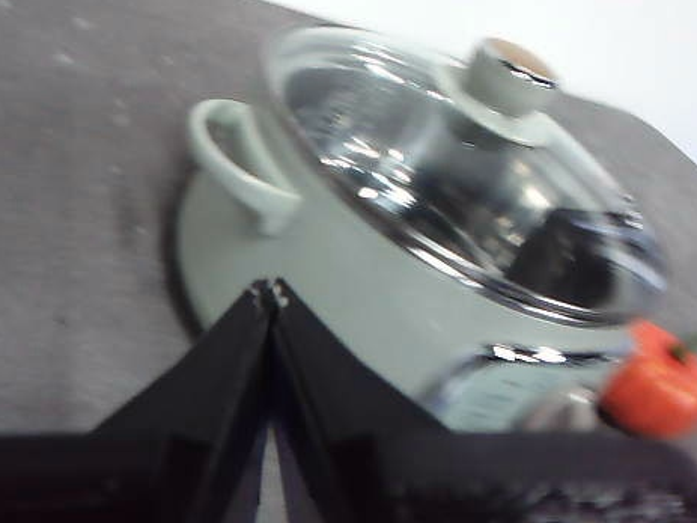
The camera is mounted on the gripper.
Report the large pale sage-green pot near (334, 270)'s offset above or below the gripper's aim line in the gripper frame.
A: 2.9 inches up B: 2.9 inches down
B: 2.9 inches down
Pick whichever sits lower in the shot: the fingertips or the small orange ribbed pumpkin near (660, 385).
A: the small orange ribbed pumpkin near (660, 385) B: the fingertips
A: the small orange ribbed pumpkin near (660, 385)
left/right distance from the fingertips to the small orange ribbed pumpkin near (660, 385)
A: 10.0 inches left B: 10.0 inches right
B: 10.0 inches right
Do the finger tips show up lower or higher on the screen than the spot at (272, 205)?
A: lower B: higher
A: lower
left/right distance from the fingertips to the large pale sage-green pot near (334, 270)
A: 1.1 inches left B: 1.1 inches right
B: 1.1 inches right
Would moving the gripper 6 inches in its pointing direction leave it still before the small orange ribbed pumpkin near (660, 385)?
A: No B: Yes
B: Yes
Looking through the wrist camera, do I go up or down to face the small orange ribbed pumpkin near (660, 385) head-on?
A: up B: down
B: down
